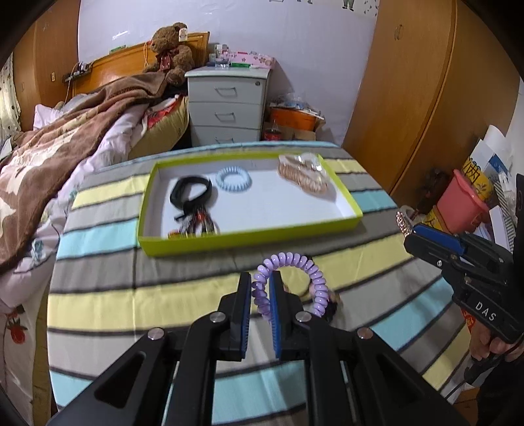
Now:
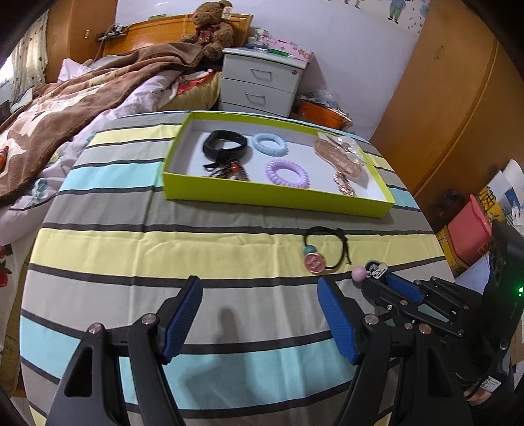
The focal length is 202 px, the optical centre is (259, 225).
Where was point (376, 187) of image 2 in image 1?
[344, 200]
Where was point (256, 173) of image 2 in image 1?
[222, 215]
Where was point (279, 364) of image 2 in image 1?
[262, 384]
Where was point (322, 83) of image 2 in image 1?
[289, 85]
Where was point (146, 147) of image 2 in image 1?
[122, 205]
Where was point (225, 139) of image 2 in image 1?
[191, 183]
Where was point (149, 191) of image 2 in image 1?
[132, 252]
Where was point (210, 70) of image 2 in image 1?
[177, 96]
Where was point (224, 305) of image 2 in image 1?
hidden
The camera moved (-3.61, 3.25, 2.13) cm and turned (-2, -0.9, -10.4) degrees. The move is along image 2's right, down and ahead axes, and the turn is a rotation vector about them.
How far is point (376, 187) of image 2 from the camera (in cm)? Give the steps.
In image 1: (344, 200)
Lens distortion: too large to triangulate
Depth by eye ~ 25.6 cm
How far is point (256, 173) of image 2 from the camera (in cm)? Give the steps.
In image 1: (222, 215)
Lens distortion: small
Corrected for the turn = (222, 215) rotated by (2, 0.9, 10.4) degrees = (228, 202)
Parallax in y = 202 - 173 = 29 px
Pixels from centre = 202 - 225 = -23 px
Depth = (focal length * move down - pixels from centre * move ahead) / parallax = (202 * 3.25 - (-23) * 2.13) / 29 = (656.5 - (-48.99)) / 29 = 705.49 / 29 = 24.3 cm
